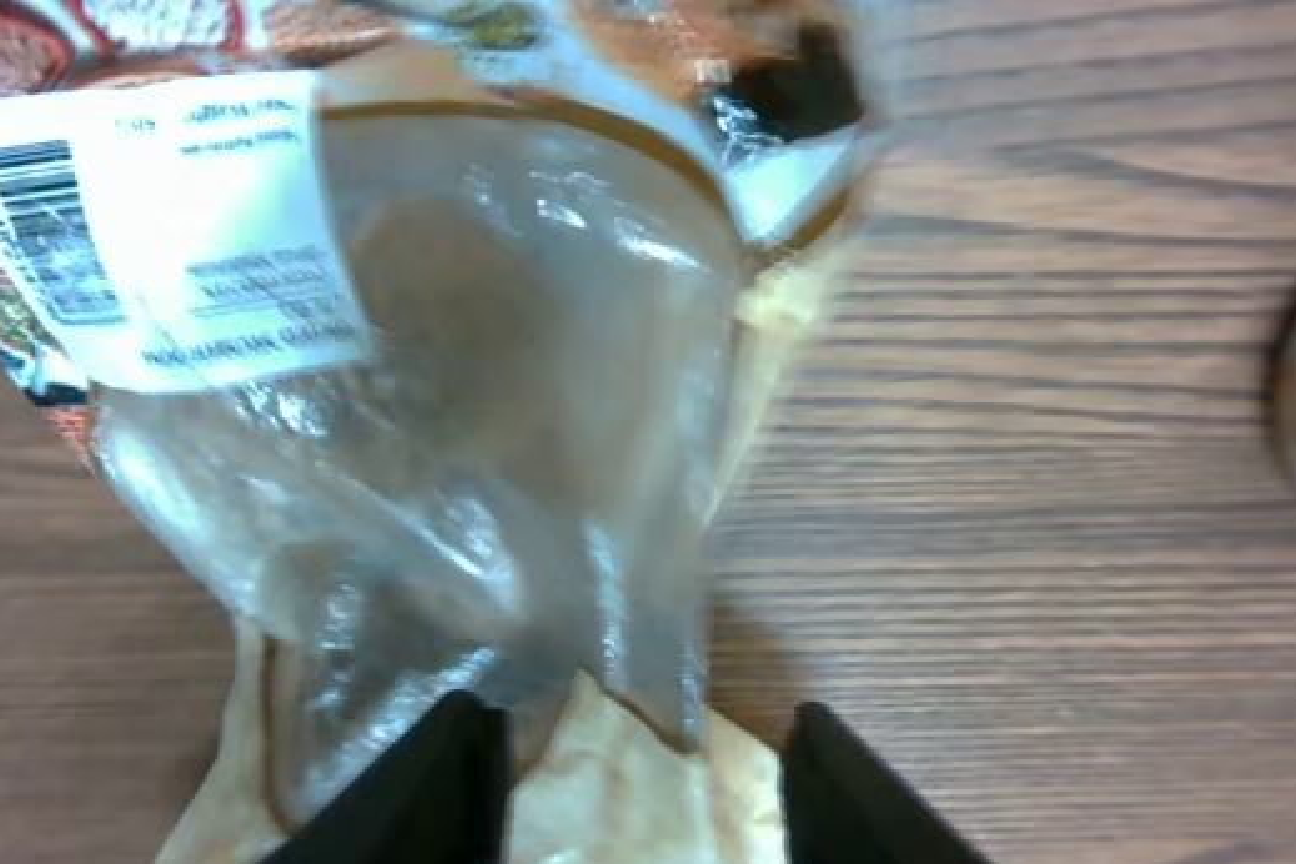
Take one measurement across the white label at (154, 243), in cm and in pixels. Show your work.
Real size ≈ 3.9 cm
Opposite edges: (124, 90), (183, 391)
Size in the image = √((183 − 124)² + (391 − 90)²) = 307 px
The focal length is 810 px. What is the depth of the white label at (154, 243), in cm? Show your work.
Distance from the camera = focal length × real size ÷ size in the image = 810 × 3.9 ÷ 307 = 10.3 cm
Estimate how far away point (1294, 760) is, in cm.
19.5
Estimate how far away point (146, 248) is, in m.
0.11
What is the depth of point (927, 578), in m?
0.18
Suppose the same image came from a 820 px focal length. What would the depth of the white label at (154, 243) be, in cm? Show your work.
Distance from the camera = focal length × real size ÷ size in the image = 820 × 3.9 ÷ 307 = 10.4 cm
